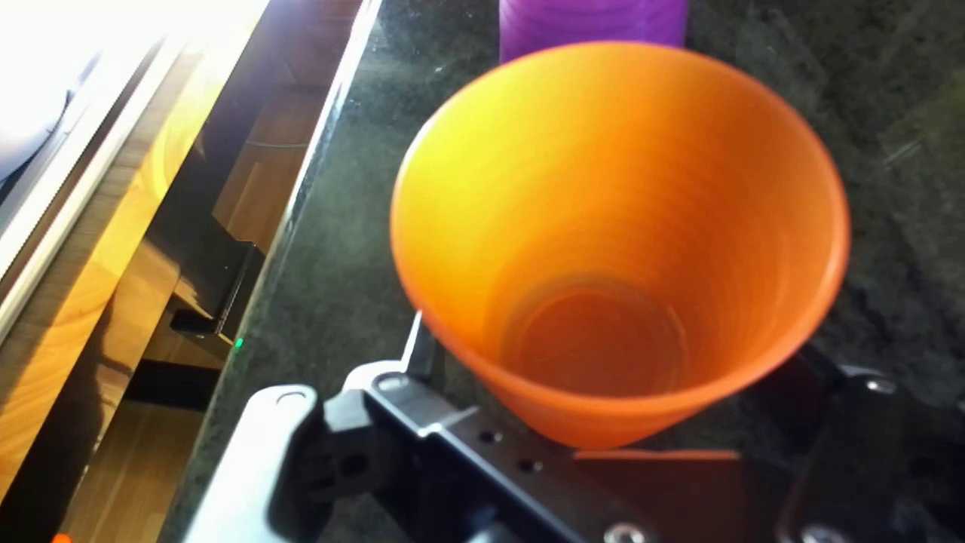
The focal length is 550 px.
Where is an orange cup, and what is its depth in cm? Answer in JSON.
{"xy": [618, 227], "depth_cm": 15.7}
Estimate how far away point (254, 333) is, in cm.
18.9
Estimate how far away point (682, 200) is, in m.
0.135
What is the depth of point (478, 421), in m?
0.096
